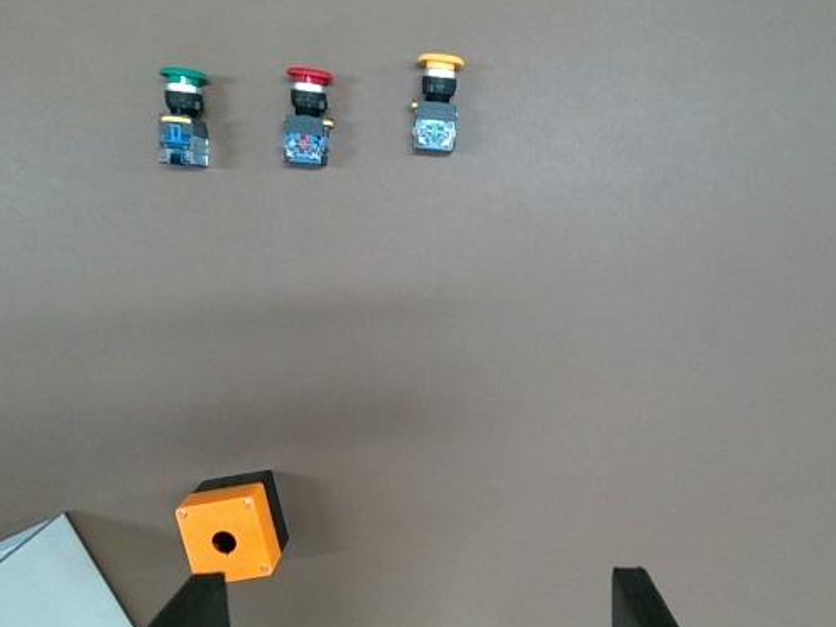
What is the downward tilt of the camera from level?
Approx. 81°
